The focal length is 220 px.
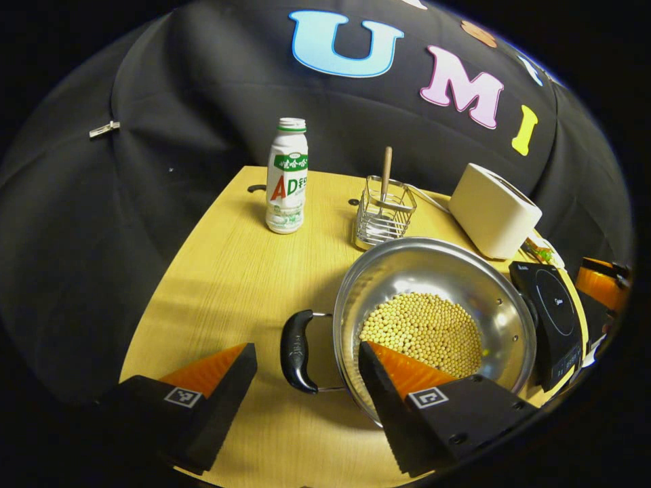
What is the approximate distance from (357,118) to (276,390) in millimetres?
724

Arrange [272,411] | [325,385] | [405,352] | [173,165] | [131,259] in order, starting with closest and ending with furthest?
[272,411] → [325,385] → [405,352] → [131,259] → [173,165]

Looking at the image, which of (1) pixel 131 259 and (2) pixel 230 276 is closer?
(2) pixel 230 276

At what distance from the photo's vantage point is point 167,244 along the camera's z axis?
553 mm

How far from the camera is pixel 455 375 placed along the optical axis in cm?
18.6

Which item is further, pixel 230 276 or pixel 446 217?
pixel 446 217

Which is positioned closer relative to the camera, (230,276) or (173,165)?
(230,276)

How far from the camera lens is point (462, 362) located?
20.0cm

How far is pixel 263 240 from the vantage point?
328 mm

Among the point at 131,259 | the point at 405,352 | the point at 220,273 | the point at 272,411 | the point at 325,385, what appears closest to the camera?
the point at 272,411

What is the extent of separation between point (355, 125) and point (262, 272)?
1.874ft

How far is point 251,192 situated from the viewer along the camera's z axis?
0.44m

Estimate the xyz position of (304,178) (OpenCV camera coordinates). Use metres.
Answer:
(-0.028, -0.105, 0.297)

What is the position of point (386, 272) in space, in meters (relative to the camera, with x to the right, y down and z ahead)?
(0.075, 0.039, 0.262)

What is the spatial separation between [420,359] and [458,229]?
413 millimetres

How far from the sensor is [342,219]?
16.54 inches

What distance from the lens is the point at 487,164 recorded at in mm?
656

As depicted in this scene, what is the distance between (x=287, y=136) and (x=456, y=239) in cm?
43.3

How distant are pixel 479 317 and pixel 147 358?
0.43 m

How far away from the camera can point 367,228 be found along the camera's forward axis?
0.34m

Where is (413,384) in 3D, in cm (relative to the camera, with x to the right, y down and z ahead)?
(4.6, 8.0, 8.2)

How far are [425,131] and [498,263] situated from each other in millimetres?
519

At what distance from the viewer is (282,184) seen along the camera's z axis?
28.4cm
